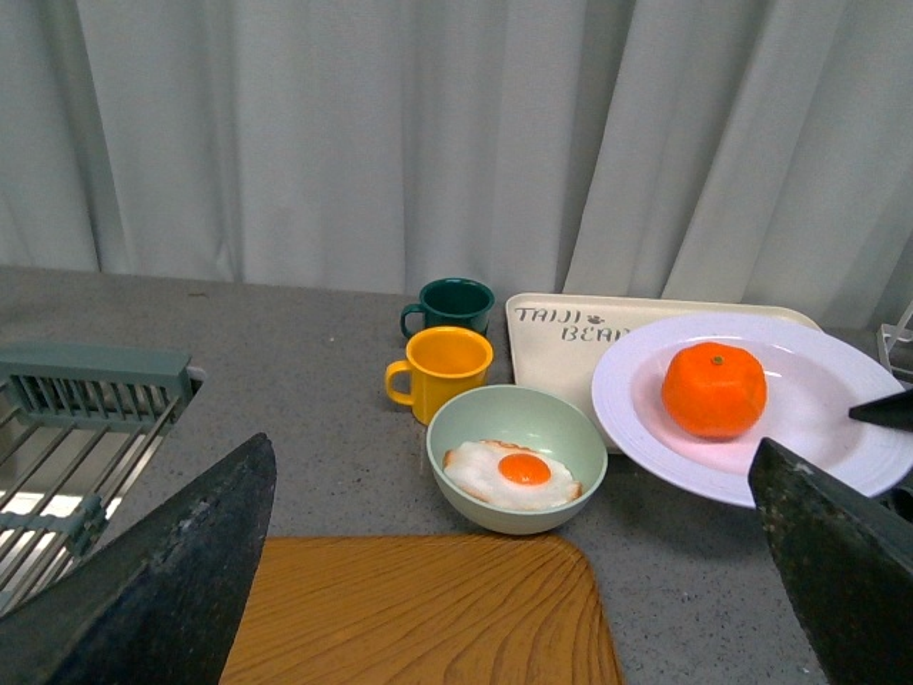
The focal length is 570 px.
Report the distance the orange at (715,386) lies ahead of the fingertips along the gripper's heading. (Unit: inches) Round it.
11 inches or so.
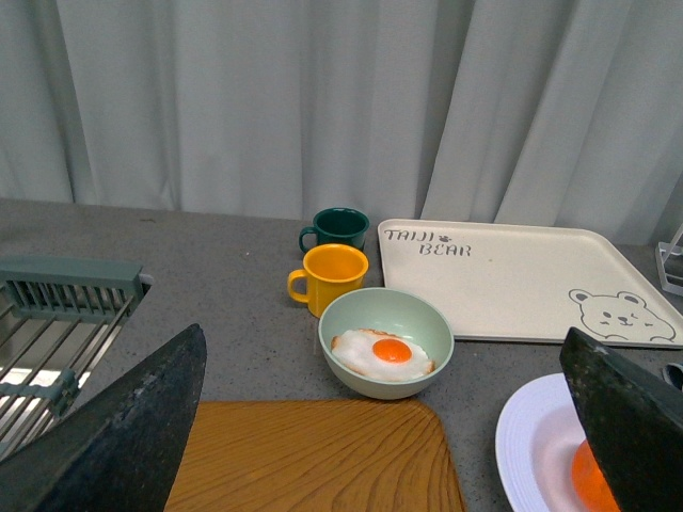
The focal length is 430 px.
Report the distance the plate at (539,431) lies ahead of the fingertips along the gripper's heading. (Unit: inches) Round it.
7 inches or so.
